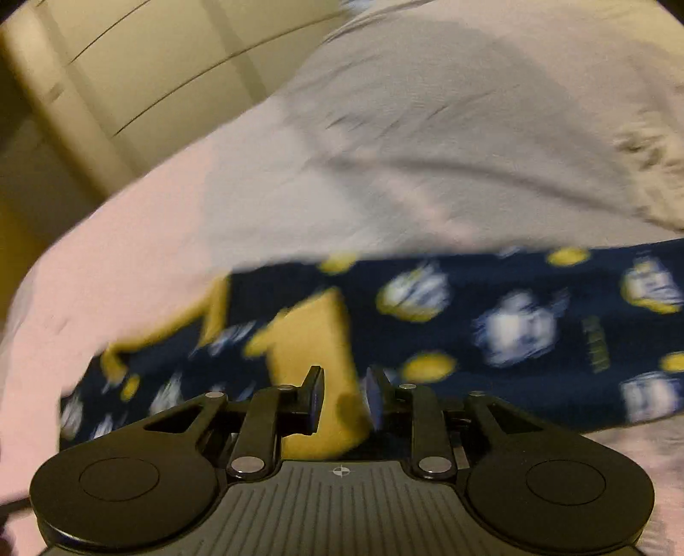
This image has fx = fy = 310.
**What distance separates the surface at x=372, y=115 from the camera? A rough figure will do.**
Approximately 42 cm

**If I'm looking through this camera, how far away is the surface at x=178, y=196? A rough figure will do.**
Approximately 56 cm

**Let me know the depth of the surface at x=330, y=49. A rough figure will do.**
Approximately 61 cm

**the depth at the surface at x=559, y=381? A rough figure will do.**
Approximately 15 cm

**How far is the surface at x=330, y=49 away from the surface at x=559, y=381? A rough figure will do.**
Approximately 82 cm

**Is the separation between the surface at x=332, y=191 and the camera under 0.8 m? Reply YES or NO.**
YES

